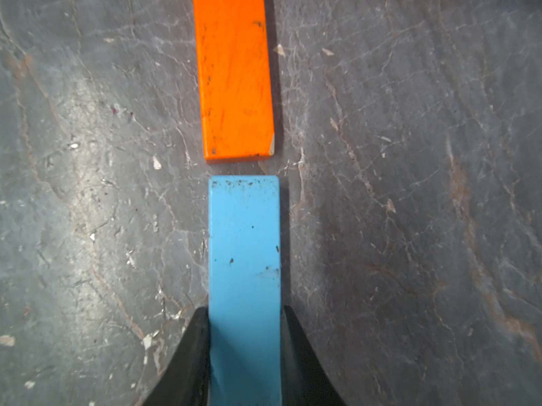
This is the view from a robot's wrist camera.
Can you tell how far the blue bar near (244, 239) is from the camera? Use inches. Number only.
3.5
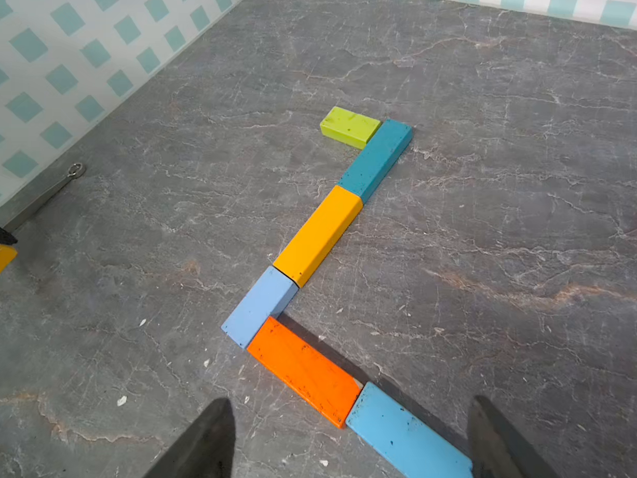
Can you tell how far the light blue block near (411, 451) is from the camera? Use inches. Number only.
8.3
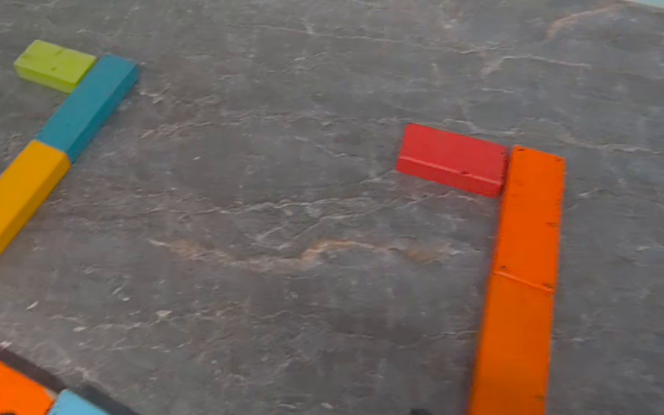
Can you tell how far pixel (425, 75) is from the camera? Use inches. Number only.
16.1
